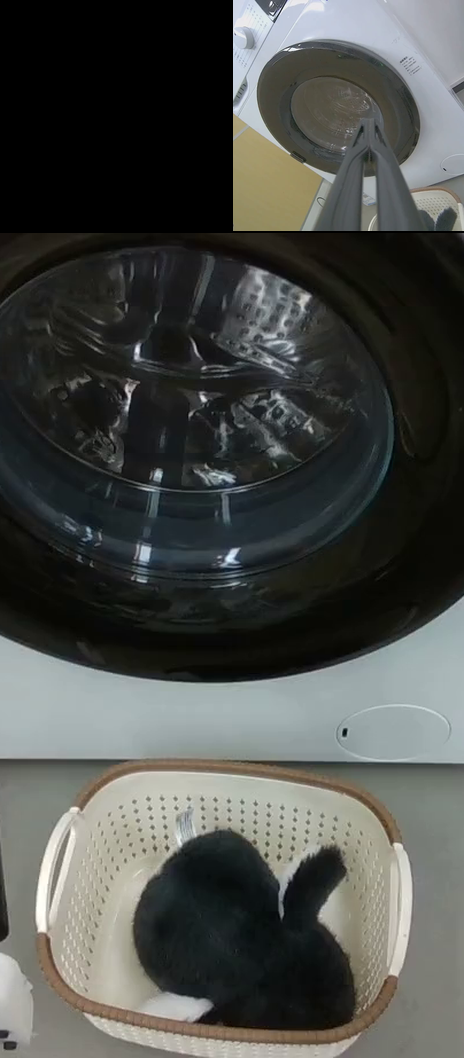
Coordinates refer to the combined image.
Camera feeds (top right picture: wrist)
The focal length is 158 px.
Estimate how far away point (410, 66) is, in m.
0.369
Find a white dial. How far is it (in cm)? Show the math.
Pixel: (243, 37)
Edge pixels: (242, 26), (242, 49)
Size in the image = 49 - 26 = 23 px
Real size ≈ 5.5 cm
Distance = focal length × real size / size in the image = 158 × 5.5 / 23 = 37.8 cm
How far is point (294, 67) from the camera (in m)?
0.396
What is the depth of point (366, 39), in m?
0.352
